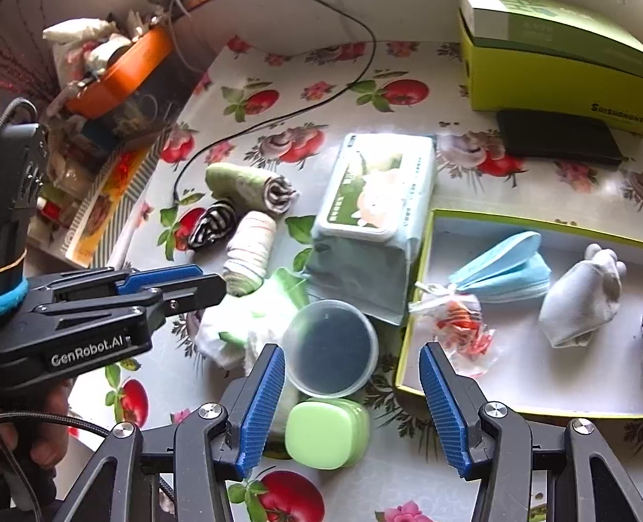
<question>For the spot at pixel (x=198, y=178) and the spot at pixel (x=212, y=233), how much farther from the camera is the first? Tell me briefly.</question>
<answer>Approximately 8.7 cm.</answer>
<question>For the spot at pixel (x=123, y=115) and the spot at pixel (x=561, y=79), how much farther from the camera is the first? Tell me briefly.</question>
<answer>Approximately 31.1 cm.</answer>
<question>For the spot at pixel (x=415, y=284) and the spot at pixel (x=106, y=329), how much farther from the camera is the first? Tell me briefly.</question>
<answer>Approximately 12.4 cm.</answer>
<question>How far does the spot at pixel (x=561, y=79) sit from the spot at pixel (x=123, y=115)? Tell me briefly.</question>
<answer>roughly 79.6 cm</answer>
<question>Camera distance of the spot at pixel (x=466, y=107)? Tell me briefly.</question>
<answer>33.1 cm from the camera.</answer>
